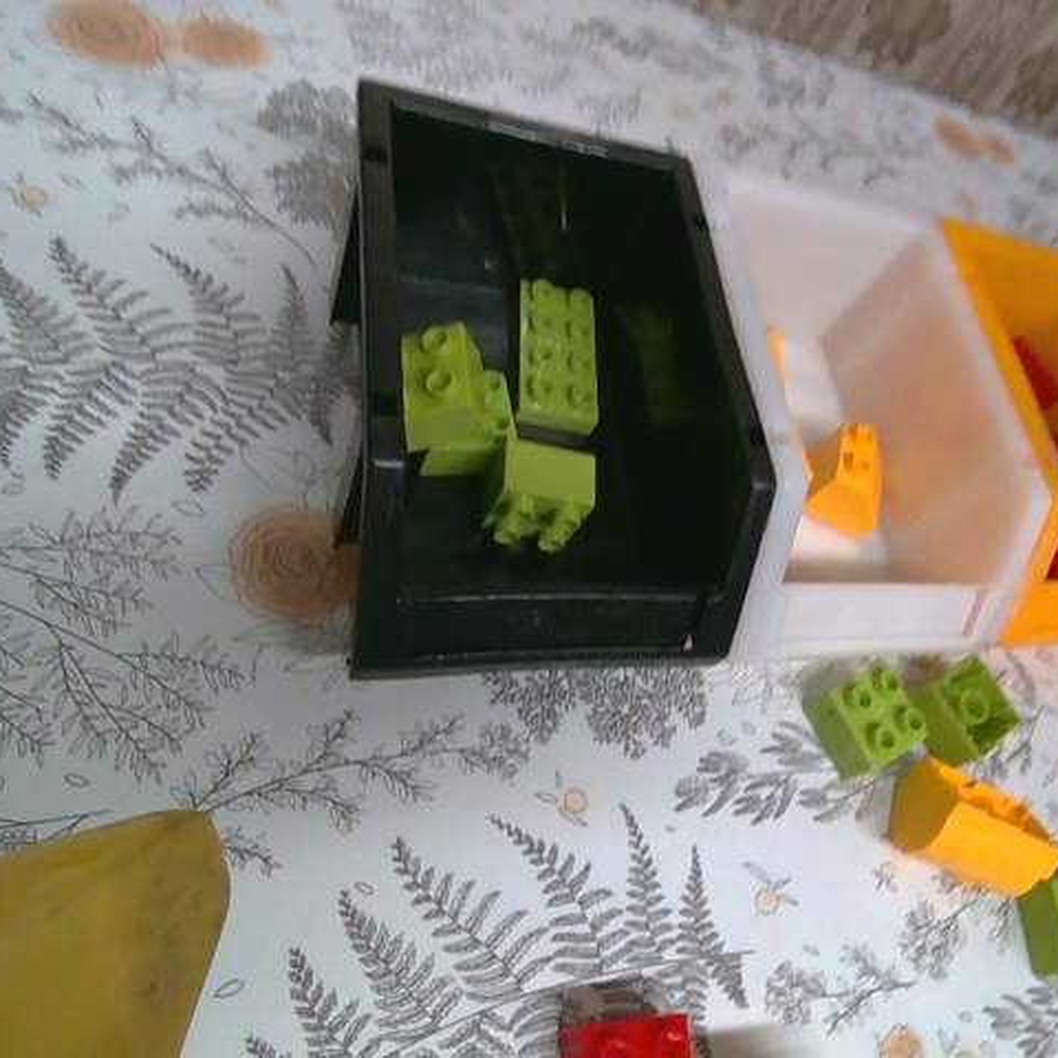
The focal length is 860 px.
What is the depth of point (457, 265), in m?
0.334
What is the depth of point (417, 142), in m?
0.281
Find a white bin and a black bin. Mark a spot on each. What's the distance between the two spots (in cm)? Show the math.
White bin: pixel (891, 605), depth ≈ 31.0 cm
Black bin: pixel (527, 651), depth ≈ 25.5 cm
Offset in the image plane ≈ 12.5 cm
Depth offset = 31.0 − 25.5 = 5.5 cm
Straight-line distance = √(offset in the image plane² + depth offset²) = √(12.5² + 5.5²) = 13.7 cm
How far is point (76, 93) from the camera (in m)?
0.317
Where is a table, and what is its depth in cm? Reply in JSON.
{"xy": [120, 552], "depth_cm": 25.2}
